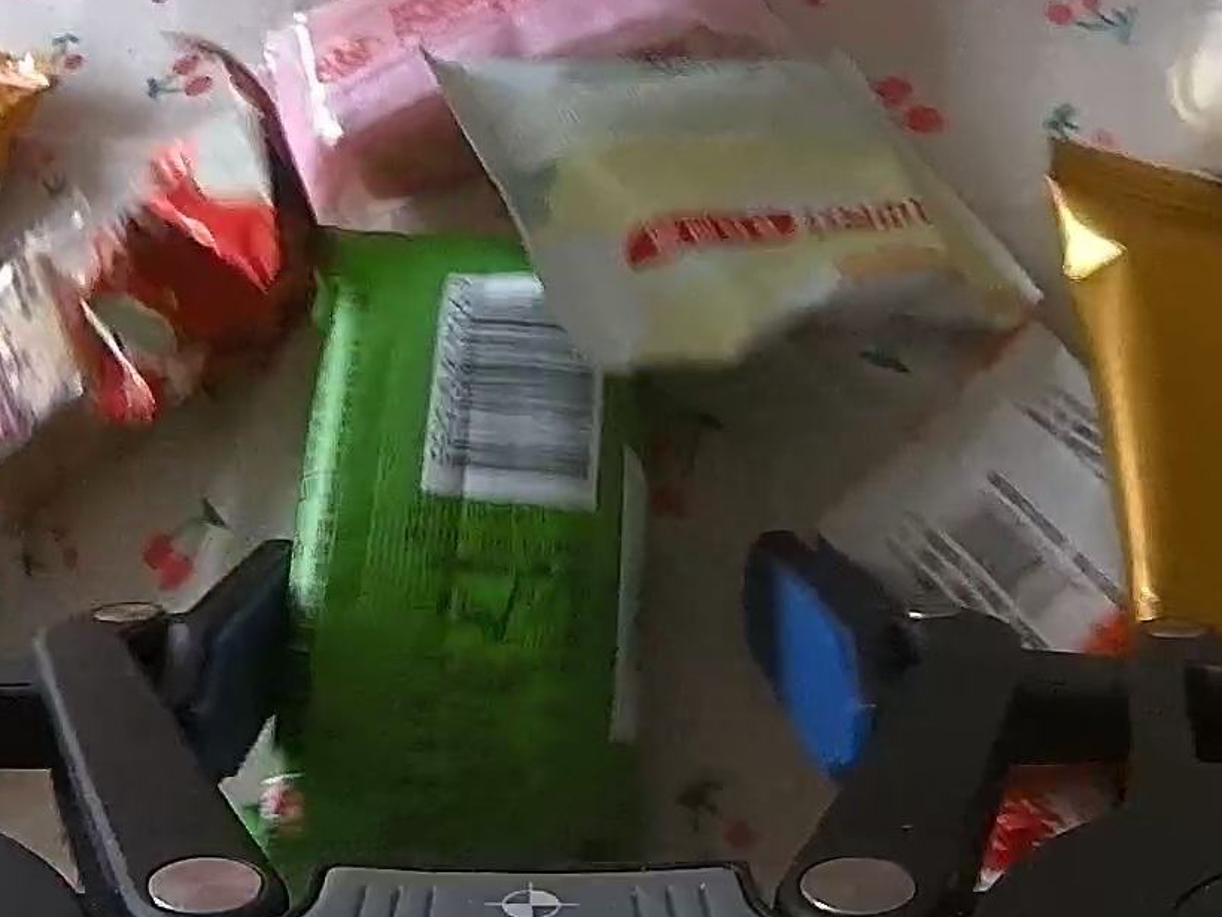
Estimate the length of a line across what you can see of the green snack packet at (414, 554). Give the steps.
Physical size ≈ 3.8 cm
Opposite edges: (292, 552), (627, 559)
Size in the image = sqrt((627 - 292)^2 + (559 - 552)^2) = 335 px
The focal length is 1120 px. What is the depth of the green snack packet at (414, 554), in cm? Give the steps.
Distance = focal length * physical size / size in the image = 1120 * 3.8 / 335 = 12.7 cm
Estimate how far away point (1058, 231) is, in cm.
17.7
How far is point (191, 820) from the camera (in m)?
0.064
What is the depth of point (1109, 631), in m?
0.136
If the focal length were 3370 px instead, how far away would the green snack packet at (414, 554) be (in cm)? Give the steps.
Distance = focal length * physical size / size in the image = 3370 * 3.8 / 335 = 38.2 cm
